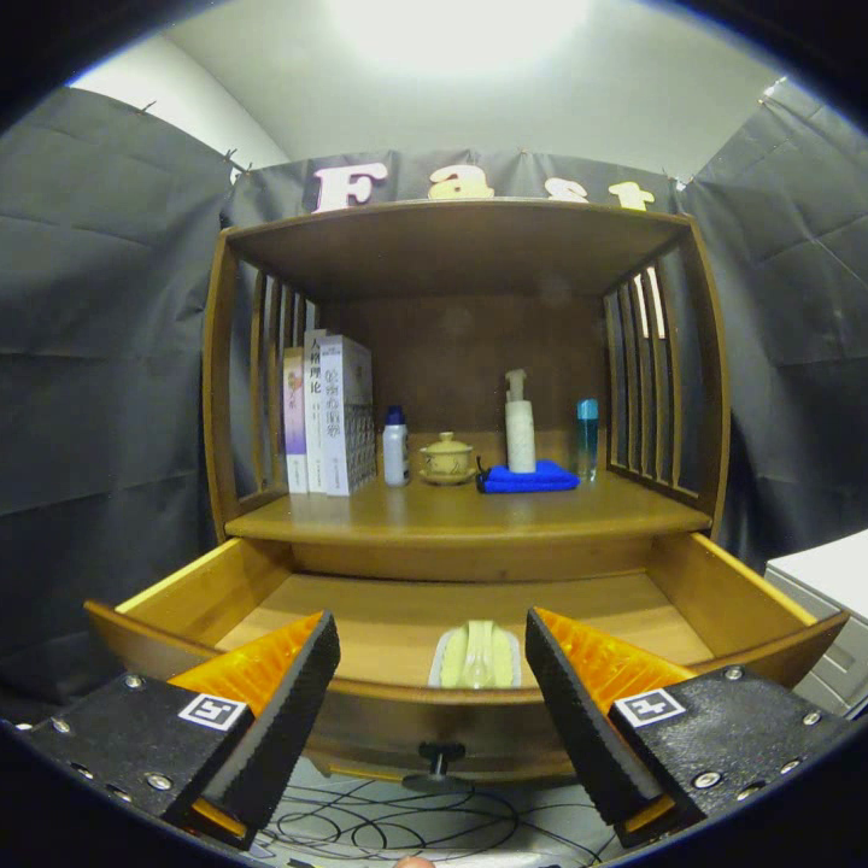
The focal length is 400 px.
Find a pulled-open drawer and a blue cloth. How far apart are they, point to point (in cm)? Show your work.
Pulled-open drawer: at (687, 606), depth: about 31.8 cm
Blue cloth: at (499, 480), depth: about 54.6 cm
Difference in the image plane: about 22.4 cm
Depth difference = 54.6 - 31.8 = 22.8 cm
Total distance = sqrt(difference in the image plane^2 + depth difference^2) = sqrt(22.4^2 + 22.8^2) = 32.0 cm
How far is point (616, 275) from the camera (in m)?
0.51
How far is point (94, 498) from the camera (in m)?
0.67
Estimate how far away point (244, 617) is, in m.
0.37
